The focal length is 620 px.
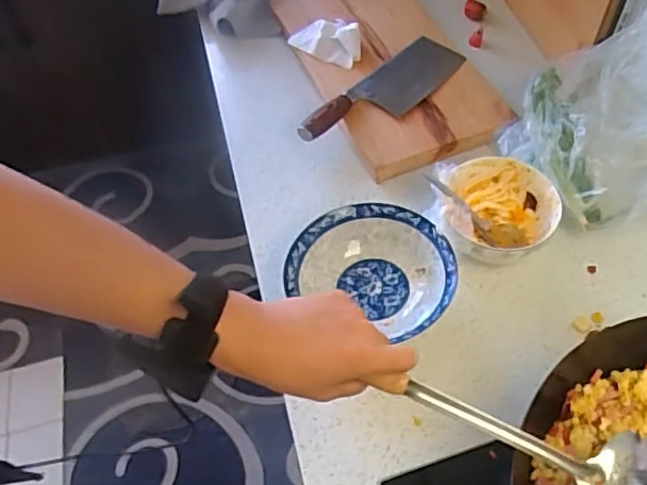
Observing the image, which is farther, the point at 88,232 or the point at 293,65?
the point at 293,65

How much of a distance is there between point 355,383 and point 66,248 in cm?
22.6

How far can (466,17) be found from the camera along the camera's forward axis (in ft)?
3.580

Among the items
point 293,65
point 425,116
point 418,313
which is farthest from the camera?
point 293,65

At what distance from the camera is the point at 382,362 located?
467 mm

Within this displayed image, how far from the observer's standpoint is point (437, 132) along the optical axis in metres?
0.897

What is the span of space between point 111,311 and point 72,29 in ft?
4.317

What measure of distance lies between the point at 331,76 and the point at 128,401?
0.989 metres

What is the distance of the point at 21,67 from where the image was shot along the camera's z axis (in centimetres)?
165.8

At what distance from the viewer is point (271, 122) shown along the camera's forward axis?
38.90 inches

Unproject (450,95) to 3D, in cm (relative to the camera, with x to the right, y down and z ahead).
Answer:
(19.8, -22.9, 93.0)

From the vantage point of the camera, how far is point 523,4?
1082mm

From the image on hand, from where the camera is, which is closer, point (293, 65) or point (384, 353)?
point (384, 353)

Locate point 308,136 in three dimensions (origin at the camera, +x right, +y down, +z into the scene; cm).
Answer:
(-1.8, -15.1, 89.2)

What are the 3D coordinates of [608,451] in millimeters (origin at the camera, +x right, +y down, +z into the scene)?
(230, 171, 469)

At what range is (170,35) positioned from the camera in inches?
61.72

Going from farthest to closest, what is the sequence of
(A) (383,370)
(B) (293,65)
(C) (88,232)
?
(B) (293,65) → (A) (383,370) → (C) (88,232)

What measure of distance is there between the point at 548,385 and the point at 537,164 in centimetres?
35.2

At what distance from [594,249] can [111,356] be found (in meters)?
1.260

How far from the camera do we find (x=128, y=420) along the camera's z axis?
157.2 cm

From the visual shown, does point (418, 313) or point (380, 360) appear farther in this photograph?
point (418, 313)

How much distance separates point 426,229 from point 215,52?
0.552 meters

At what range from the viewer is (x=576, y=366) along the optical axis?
561 mm
